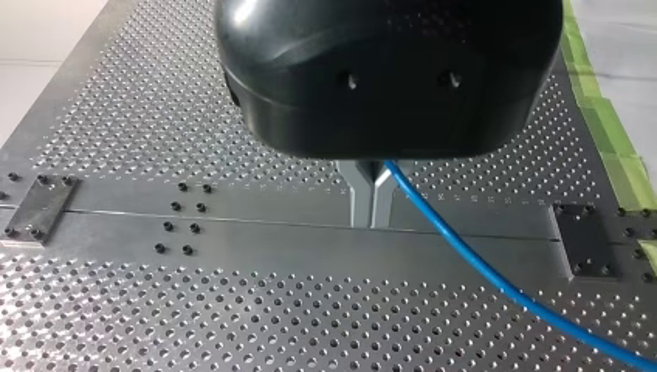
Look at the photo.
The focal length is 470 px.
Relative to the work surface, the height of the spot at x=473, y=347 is 0 mm.
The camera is 437 mm above the work surface.
